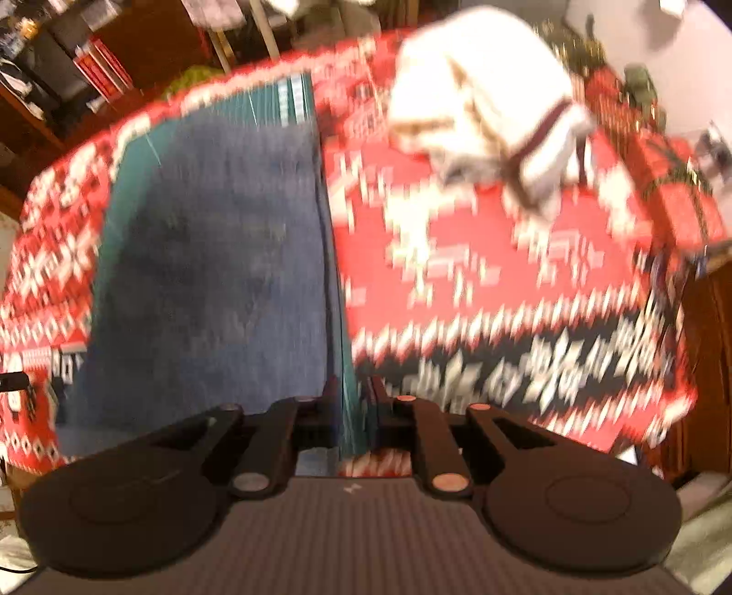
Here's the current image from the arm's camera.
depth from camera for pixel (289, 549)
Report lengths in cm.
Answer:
3.9 cm or so.
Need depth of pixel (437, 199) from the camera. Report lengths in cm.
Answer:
Pixel (437, 199) sits about 29.6 cm away.
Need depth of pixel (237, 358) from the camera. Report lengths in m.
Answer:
About 0.271 m.
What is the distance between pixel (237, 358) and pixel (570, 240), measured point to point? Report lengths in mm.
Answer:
That's roughly 316 mm.
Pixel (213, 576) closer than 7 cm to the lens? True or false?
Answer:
True
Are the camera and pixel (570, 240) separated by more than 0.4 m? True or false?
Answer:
False
